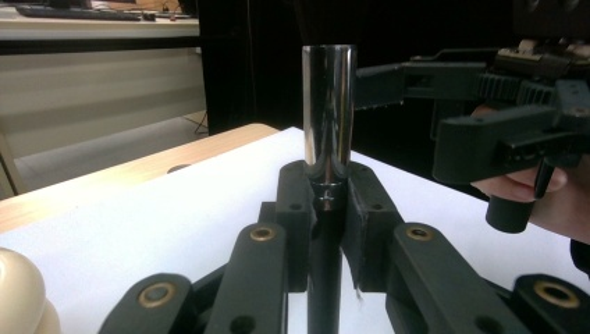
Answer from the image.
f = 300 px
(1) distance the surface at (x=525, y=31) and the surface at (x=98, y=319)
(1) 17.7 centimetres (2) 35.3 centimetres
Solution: (2)
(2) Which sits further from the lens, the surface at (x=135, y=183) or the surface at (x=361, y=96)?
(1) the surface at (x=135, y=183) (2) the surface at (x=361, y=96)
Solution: (1)
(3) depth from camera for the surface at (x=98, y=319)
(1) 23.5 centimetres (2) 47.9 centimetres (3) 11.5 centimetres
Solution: (1)
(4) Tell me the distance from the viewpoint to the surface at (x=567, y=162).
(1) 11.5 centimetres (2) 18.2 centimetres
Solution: (1)
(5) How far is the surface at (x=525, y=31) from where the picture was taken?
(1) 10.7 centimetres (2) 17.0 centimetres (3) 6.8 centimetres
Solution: (2)
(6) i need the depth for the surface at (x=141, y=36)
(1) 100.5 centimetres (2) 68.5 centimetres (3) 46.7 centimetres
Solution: (1)
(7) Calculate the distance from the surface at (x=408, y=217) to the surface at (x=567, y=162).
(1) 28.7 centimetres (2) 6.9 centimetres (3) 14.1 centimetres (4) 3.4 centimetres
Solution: (1)
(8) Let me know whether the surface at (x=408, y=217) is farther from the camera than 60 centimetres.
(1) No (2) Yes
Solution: (1)
